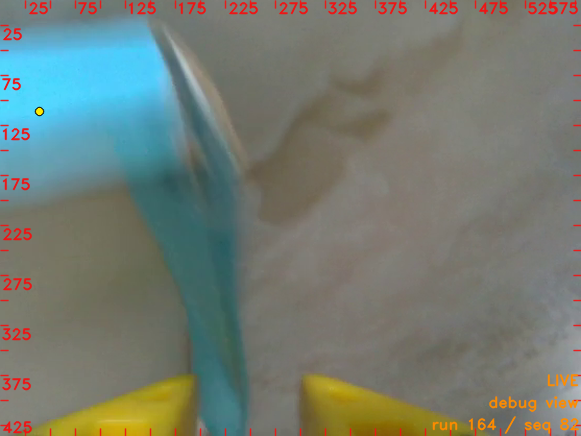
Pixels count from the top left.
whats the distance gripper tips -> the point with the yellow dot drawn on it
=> around 0.071m
